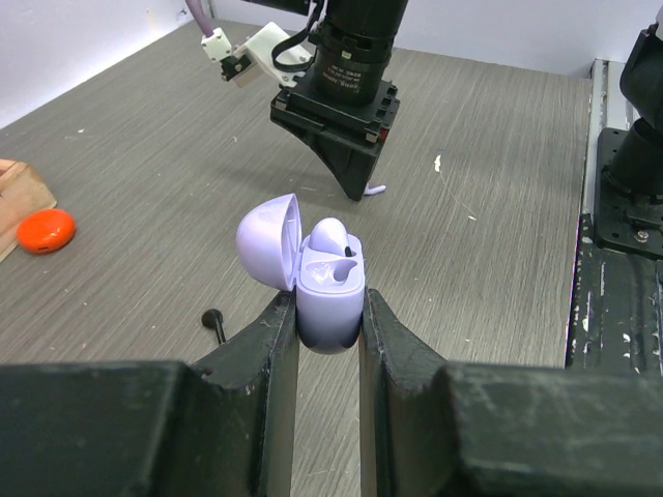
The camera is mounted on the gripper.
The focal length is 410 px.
Operator: Determine whether point (x=610, y=294) or point (x=45, y=71) is closer to the camera.
[A] point (x=610, y=294)
[B] point (x=45, y=71)
Robot: [A]
Operator: Distance from point (x=165, y=158) to point (x=610, y=294)?
[A] 28.9 cm
[B] 17.6 cm
[C] 47.6 cm
[D] 10.7 cm
Robot: [C]
Operator: depth of point (x=165, y=158)
[A] 163.2 cm
[B] 47.9 cm
[C] 72.1 cm
[D] 108.5 cm
Robot: [B]
Operator: From the camera, how far is point (x=169, y=292)?
[A] 18.0 cm
[B] 35.0 cm
[C] 9.2 cm
Robot: [B]
Operator: i need the depth for point (x=334, y=128)
[A] 12.5 cm
[B] 34.6 cm
[C] 20.8 cm
[D] 7.5 cm
Robot: [B]
